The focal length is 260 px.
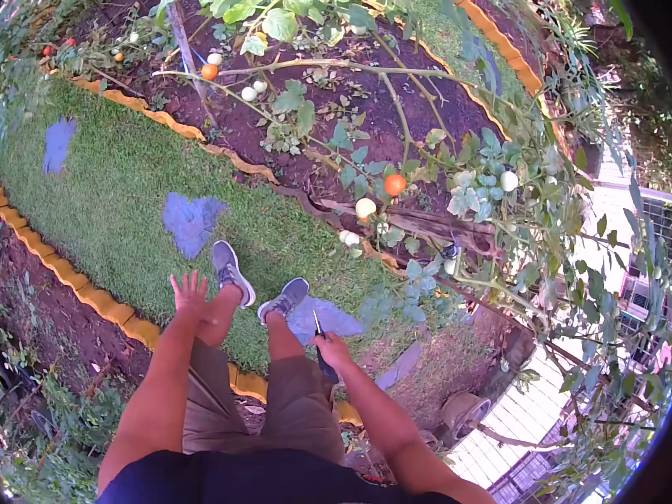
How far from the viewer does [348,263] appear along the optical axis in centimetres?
121.4

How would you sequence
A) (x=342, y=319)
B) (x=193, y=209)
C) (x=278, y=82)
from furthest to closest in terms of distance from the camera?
(x=342, y=319)
(x=193, y=209)
(x=278, y=82)

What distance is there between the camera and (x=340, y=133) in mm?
365

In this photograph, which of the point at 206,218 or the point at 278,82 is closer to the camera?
the point at 278,82

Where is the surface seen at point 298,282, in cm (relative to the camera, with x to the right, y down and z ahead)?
(-16.4, 13.5, 112.8)

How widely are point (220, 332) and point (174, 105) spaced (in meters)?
0.837

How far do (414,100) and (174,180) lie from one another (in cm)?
113.1

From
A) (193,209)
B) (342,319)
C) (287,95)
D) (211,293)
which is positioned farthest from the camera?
(342,319)

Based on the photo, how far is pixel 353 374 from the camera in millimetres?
514

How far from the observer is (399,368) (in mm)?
1495

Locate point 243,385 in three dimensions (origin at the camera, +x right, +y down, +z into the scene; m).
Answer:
(-0.441, 0.667, 1.093)

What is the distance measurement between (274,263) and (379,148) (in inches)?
26.44

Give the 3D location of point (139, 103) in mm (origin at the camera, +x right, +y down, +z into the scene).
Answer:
(-704, -551, 617)

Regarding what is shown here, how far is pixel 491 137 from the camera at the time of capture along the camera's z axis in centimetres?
20.7

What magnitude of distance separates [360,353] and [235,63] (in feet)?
5.154

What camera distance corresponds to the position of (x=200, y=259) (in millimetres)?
1002

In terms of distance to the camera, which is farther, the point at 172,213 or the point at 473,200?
the point at 172,213

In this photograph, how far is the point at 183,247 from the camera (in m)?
0.963

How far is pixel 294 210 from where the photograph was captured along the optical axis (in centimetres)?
108.1

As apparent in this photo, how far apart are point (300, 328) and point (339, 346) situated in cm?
66.6

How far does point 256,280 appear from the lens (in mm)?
1108

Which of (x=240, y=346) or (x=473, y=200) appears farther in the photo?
(x=240, y=346)

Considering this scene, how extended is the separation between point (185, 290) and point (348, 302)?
80.2 cm
